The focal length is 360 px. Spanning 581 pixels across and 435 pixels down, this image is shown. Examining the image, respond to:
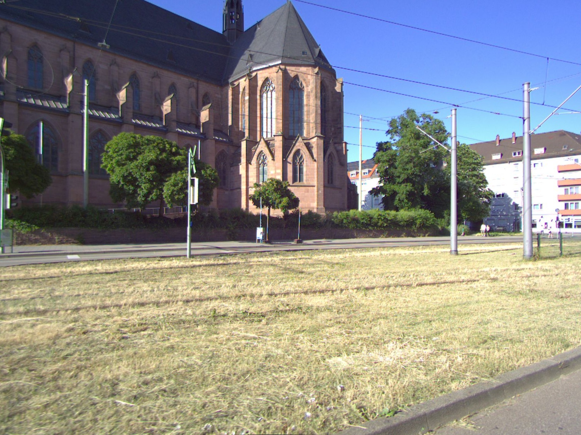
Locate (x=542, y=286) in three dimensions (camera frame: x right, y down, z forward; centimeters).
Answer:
(549, 146, 802)

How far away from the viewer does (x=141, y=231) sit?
89.3ft

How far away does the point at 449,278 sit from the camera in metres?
9.40

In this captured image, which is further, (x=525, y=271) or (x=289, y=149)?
(x=289, y=149)

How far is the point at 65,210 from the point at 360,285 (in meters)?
24.1

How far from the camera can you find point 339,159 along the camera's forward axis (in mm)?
46233

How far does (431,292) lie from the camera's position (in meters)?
7.41

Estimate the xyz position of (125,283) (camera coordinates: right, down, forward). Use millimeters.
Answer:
(-4005, 1544, 8518)

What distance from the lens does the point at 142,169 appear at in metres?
25.0

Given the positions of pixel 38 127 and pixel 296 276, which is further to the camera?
pixel 38 127

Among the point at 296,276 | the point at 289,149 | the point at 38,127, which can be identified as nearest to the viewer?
the point at 296,276

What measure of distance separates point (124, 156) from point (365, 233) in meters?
24.4

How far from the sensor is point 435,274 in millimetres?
9899

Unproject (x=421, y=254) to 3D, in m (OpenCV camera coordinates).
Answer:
(5.64, 1.53, 15.61)

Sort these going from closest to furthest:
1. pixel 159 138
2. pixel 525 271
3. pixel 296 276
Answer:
pixel 296 276, pixel 525 271, pixel 159 138

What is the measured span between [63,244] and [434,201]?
50918mm

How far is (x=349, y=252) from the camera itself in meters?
16.4

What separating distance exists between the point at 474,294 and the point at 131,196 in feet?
78.7

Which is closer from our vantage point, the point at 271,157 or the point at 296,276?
the point at 296,276

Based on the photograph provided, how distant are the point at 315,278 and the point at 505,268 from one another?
20.6 feet

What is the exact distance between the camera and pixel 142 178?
25.5 m

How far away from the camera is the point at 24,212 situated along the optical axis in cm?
2344

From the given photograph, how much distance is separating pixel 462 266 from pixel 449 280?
10.4ft
